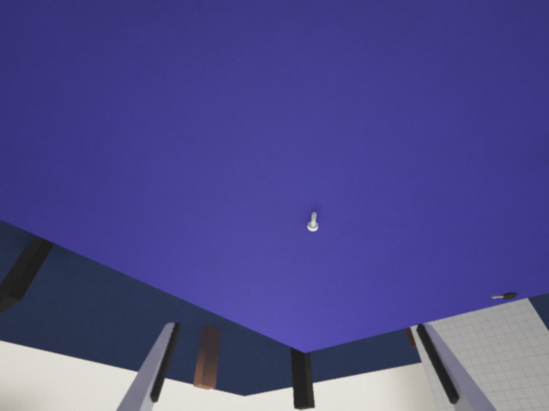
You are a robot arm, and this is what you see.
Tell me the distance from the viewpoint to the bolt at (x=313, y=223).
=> 34.4 centimetres
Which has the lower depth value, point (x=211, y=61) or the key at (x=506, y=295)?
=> point (x=211, y=61)
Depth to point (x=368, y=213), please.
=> 34.6 centimetres
